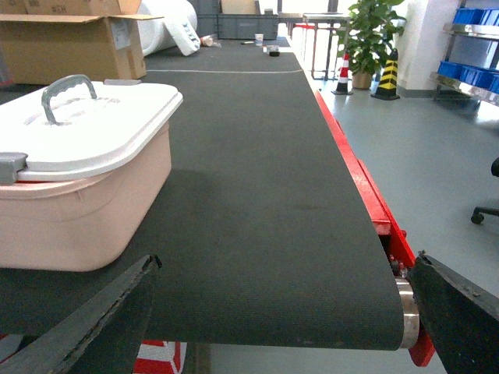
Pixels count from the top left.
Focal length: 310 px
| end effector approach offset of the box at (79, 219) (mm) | 189 |
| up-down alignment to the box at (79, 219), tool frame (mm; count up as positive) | -117 |
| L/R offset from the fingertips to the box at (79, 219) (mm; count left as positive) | 196 |
